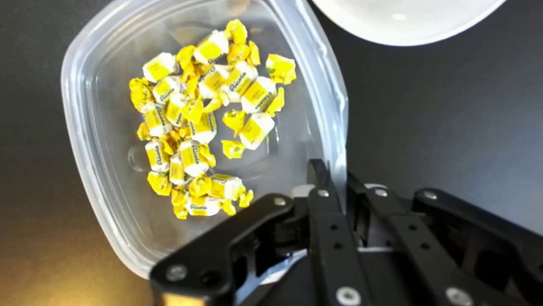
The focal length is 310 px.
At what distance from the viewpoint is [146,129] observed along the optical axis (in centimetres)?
23.2

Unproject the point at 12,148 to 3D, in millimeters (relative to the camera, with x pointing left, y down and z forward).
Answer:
(223, -5, 266)

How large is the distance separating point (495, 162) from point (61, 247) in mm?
416

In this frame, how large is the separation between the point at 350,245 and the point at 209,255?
0.04 metres

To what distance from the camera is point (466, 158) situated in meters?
0.28

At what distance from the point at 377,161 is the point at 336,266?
215 millimetres

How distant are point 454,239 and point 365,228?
0.03 m

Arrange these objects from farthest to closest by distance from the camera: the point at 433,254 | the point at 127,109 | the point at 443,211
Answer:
the point at 127,109 > the point at 443,211 > the point at 433,254

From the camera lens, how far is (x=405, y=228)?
9.9 centimetres

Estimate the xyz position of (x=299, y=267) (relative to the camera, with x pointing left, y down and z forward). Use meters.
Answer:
(-0.008, 0.033, 0.091)

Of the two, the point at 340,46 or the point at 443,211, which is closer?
the point at 443,211

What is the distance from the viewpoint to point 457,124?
0.27 m

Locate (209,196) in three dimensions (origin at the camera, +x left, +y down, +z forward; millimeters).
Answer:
(48, 32, 233)

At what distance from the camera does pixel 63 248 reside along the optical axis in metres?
0.30

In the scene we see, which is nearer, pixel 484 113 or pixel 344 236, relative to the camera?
pixel 344 236

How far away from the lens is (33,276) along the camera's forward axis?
1.026ft

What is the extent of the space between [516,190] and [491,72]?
11.8cm

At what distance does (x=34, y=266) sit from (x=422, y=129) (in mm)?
392

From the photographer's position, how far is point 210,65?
216mm

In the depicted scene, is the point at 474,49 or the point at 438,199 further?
the point at 474,49

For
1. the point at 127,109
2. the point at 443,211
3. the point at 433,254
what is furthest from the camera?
the point at 127,109

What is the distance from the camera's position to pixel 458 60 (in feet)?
0.83

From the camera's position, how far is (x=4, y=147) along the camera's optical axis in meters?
0.27
